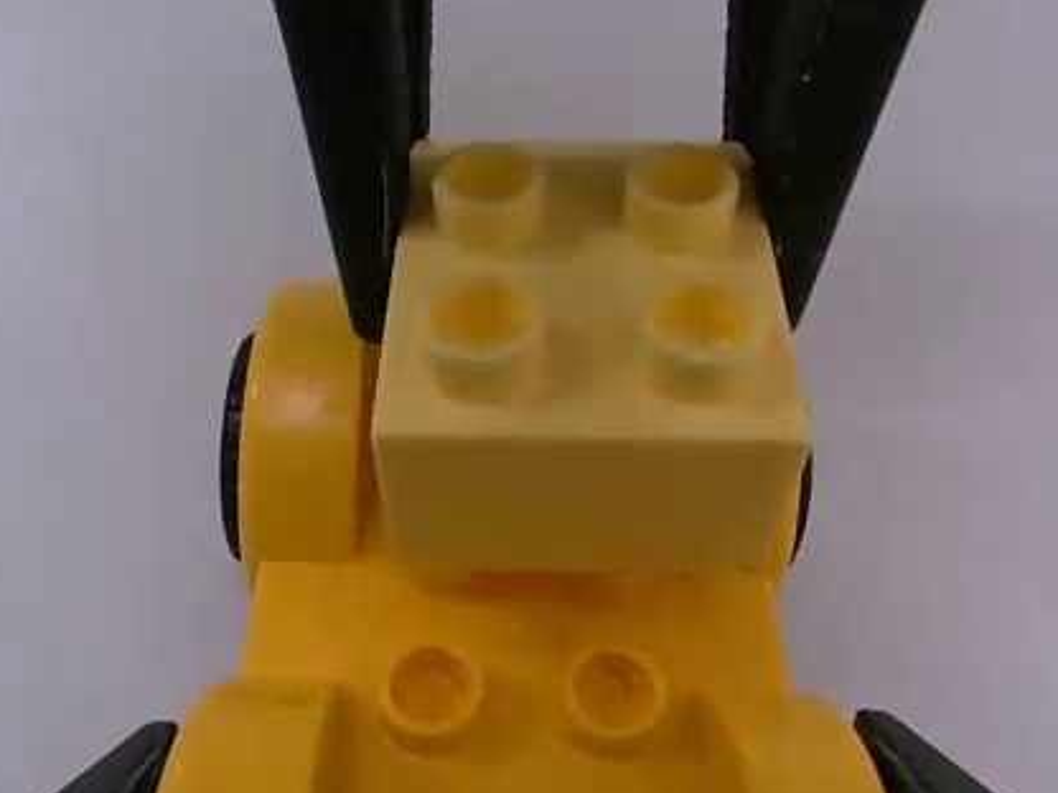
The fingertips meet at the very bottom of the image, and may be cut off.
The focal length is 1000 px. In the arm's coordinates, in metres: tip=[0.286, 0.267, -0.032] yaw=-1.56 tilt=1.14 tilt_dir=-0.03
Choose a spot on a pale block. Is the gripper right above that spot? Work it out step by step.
Pale block: pixel (588, 438)
Going straight down, the gripper lands at: (521, 776)
Error right in the picture: about 0.003 m
Error up in the picture: about 0.014 m
Picture right, in the arm's axes = (cos(yaw), sin(yaw)) = (cos(-1.56), sin(-1.56)) = (0.011, -1.000)
Picture up, in the arm's axes = (-sin(yaw), cos(yaw)) = (1.000, 0.011)
Move = error right * picture right + error up * picture up = 0.003 * (0.011, -1.000) + 0.014 * (1.000, 0.011) = (0.014, -0.003) m
Target = tip + move = (0.286, 0.267) + (0.014, -0.003) = (0.300, 0.264) m
Distance to move = sqrt(0.014^2 + (-0.003)^2) = 0.014 m
Lined up (within 0.02 m)? 0.014 < 0.02, so yes
